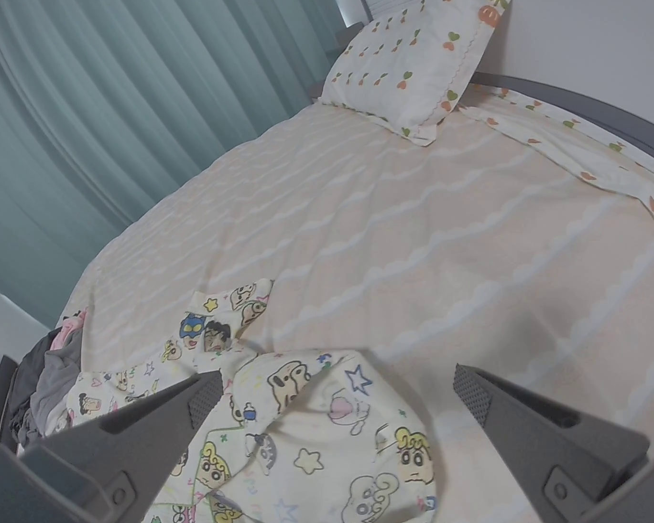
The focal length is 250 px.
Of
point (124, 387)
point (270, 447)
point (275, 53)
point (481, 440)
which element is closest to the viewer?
point (481, 440)

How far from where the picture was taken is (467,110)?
0.414 metres

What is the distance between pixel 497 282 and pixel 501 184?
156 millimetres

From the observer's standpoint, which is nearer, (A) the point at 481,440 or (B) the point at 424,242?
(A) the point at 481,440

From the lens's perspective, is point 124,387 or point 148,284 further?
point 148,284

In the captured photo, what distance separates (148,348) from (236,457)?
28.5cm

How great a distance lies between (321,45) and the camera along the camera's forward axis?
1088 millimetres

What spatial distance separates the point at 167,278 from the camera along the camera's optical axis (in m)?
0.493

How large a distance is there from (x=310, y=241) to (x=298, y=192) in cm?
16.0

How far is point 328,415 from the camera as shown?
19.9 centimetres

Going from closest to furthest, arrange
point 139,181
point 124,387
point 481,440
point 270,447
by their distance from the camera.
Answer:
point 481,440, point 270,447, point 124,387, point 139,181

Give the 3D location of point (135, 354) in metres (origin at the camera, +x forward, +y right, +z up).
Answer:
(0.369, -0.348, -0.172)

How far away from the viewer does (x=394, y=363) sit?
0.203 m

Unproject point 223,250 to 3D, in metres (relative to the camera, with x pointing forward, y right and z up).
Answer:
(0.451, -0.195, 0.021)

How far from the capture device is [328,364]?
0.203 metres

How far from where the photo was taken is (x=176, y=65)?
0.912 metres

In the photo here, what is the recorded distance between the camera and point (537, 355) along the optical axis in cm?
15.3

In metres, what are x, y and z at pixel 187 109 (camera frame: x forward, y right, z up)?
(1.073, -0.746, 0.795)

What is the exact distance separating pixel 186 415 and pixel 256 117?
1480mm

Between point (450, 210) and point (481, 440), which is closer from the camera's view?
point (481, 440)

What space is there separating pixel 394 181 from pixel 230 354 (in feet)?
1.053

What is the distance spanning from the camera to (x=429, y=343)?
201 mm

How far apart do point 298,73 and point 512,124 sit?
4.114ft
